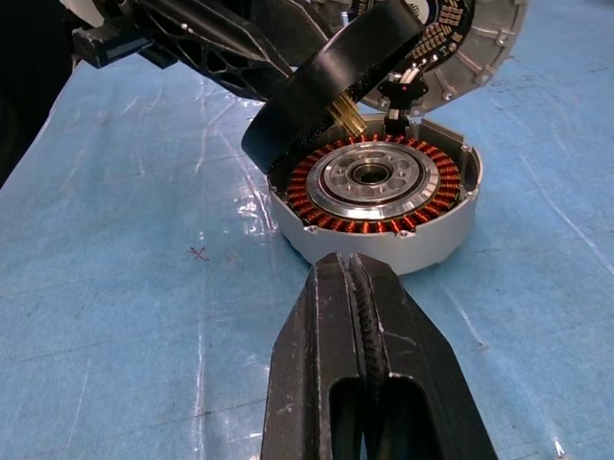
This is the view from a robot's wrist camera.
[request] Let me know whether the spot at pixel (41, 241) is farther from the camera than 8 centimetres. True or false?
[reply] True.
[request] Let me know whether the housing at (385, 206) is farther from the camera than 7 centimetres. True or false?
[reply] True.
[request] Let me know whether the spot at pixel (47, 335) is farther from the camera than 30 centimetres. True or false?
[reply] False.
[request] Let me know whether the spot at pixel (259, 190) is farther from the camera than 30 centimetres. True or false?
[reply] False.
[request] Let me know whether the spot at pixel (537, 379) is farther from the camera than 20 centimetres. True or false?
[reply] False.
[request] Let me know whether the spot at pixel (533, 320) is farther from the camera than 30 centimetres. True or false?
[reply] False.
